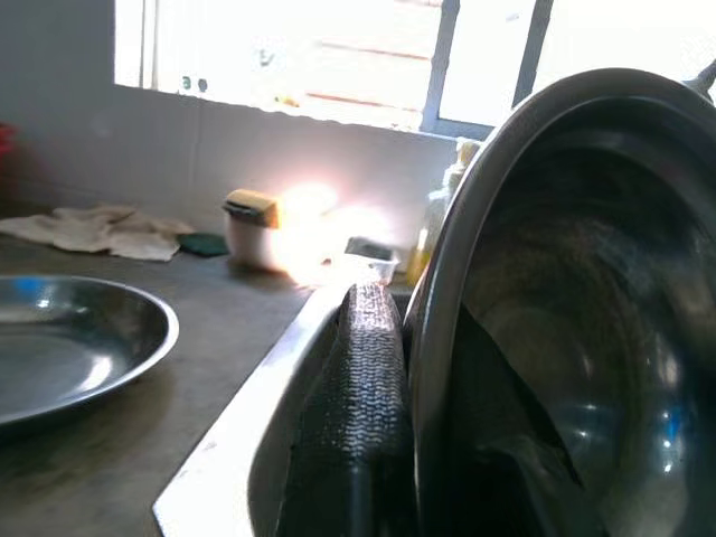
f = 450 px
larger camera distance the spot at (614, 255) or the spot at (20, 482): the spot at (20, 482)
farther from camera (the steel bowl @ (582, 337) vs the spot at (687, 160)): the steel bowl @ (582, 337)
the spot at (359, 370) z distance from camera: 65 millimetres
the spot at (142, 431) camera distance: 239 millimetres
which farther the spot at (34, 459) or the spot at (591, 175): the spot at (34, 459)
range the steel bowl @ (582, 337) to the spot at (591, 175): 53 millimetres
